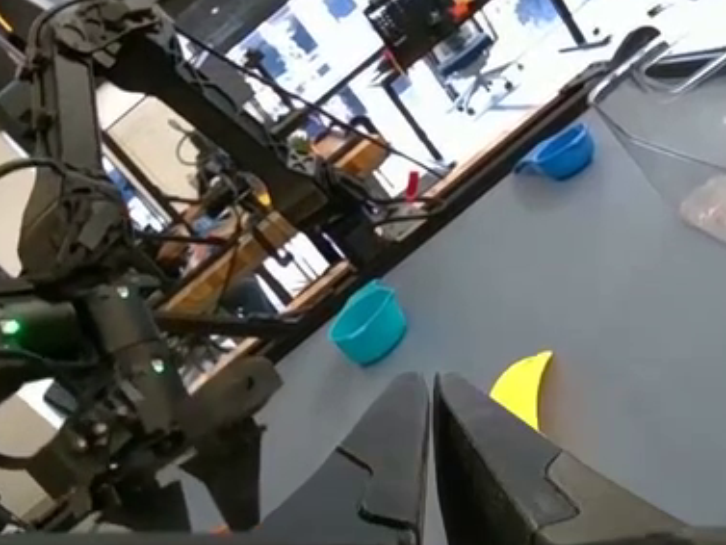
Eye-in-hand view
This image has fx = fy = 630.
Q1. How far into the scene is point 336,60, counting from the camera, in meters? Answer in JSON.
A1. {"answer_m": 3.307}

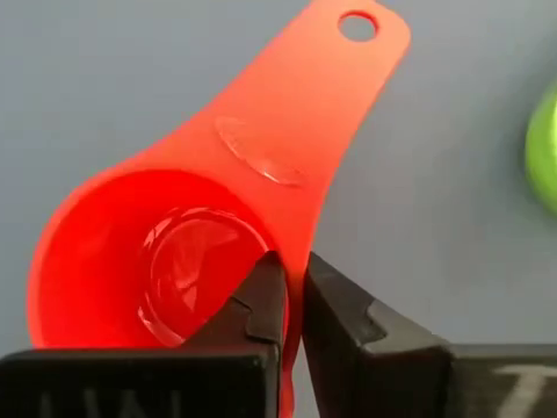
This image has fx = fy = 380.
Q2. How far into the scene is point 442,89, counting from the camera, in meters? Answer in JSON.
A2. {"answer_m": 0.173}

